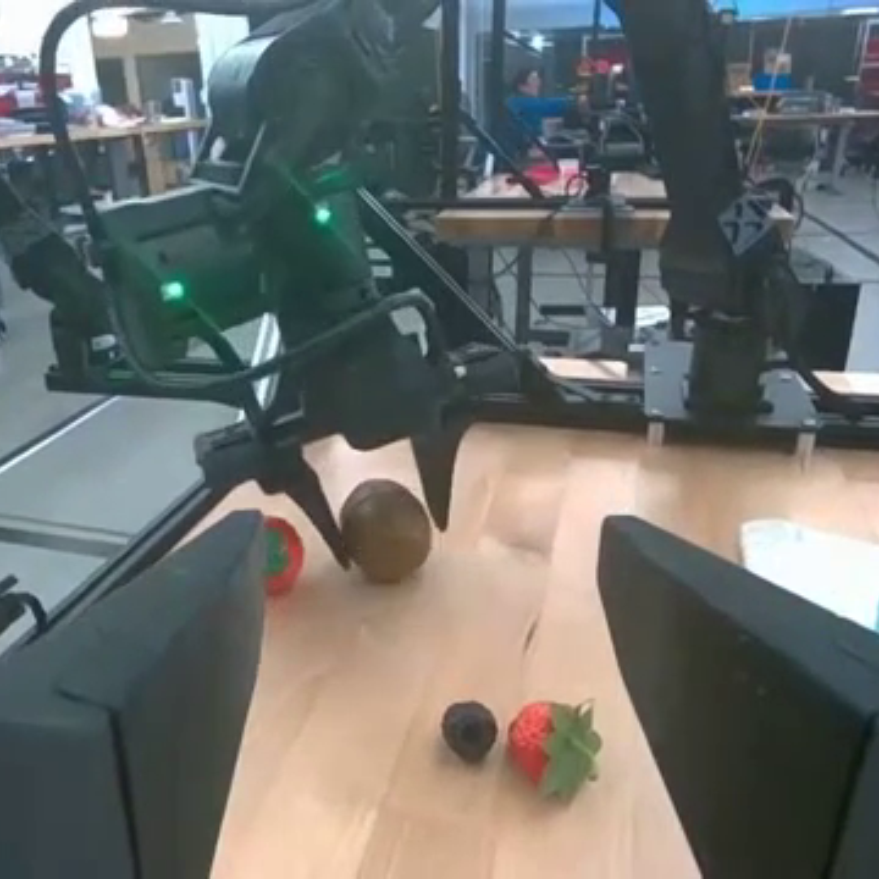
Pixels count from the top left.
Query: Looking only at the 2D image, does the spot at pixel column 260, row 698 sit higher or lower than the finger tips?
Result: Lower
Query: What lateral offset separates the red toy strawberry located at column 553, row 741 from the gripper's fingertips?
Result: Right by 6.5 centimetres
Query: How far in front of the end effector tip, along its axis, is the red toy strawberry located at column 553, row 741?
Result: 15.0 centimetres
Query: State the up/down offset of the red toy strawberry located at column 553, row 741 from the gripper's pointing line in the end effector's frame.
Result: Down by 16.7 centimetres
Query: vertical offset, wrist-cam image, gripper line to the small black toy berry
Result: Down by 17.3 centimetres
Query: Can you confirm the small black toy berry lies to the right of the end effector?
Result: Yes
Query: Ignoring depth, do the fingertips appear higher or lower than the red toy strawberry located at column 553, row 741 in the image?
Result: Higher
